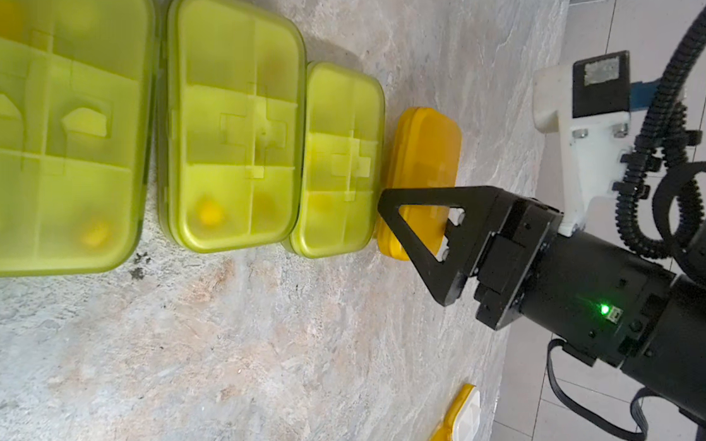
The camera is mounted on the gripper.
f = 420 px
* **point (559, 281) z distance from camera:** 23.9 cm.
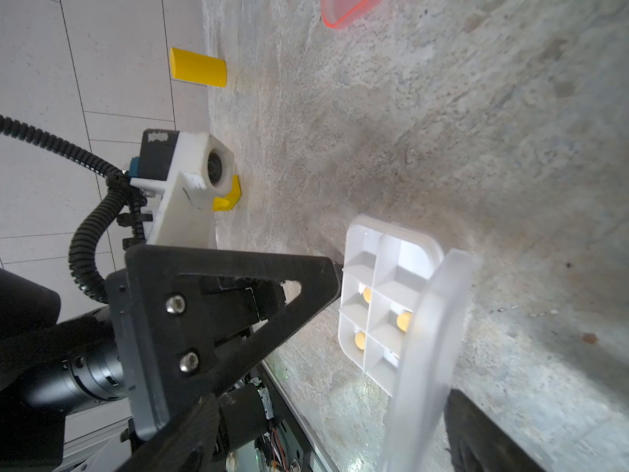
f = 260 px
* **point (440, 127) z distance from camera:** 12.9 cm.
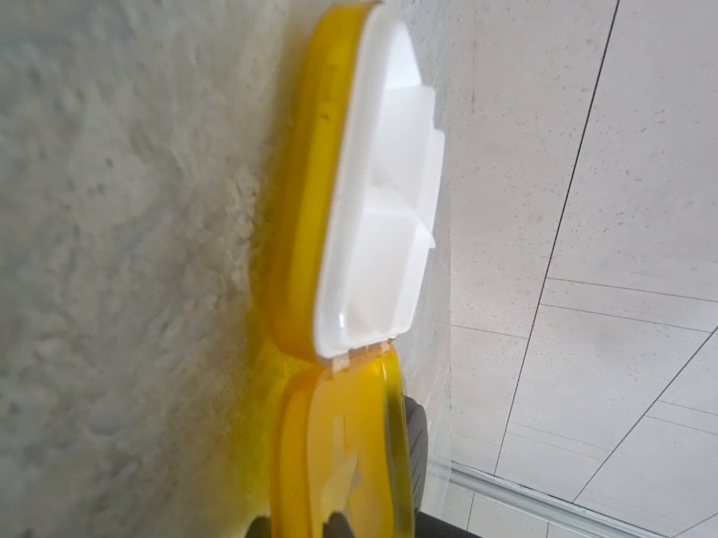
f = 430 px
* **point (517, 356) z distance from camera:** 48.1 cm.
